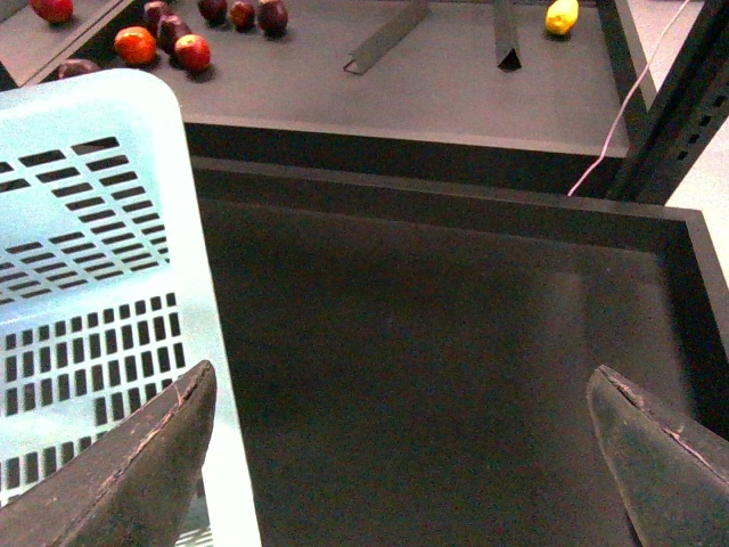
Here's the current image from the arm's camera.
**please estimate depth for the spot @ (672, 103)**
0.550 m

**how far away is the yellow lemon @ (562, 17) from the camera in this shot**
1.003 m

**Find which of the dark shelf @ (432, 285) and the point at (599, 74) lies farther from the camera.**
the point at (599, 74)

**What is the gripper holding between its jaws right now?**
It doesn't appear to be holding anything.

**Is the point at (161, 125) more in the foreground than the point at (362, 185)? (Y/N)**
Y

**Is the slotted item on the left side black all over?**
No, it is a pale white or light blue colour.

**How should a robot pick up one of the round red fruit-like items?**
Gently, with a light grip

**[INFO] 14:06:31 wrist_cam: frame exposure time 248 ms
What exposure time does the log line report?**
248 ms

